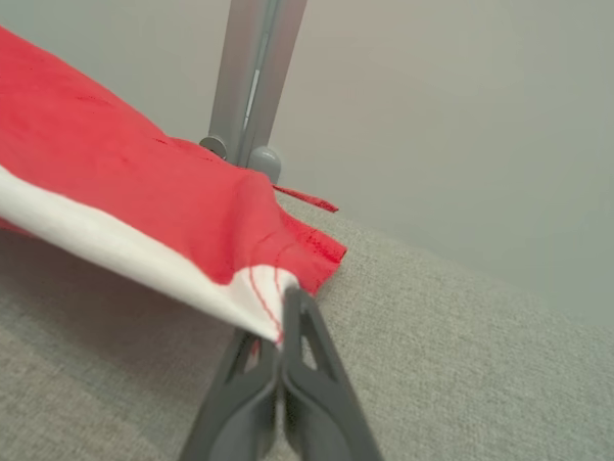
Q: If I'm looking through this camera, how far away is pixel 529,328?
A: 24.2 centimetres.
Q: If I'm looking through this camera, how far away is pixel 45,328?
A: 14.5 centimetres.
Q: If I'm looking through this camera, how far away is pixel 154,1?
A: 52.8 centimetres.
Q: If I'm looking through this camera, how far away is pixel 399,188?
A: 56.6 centimetres.
Q: If I'm looking through this camera, how far away is pixel 418,450?
A: 15.4 centimetres.
Q: If I'm looking through this camera, how far away is pixel 367,360?
A: 18.0 centimetres.
Q: Give me the direct distance from pixel 45,328 to pixel 529,328.
A: 20.7 centimetres.
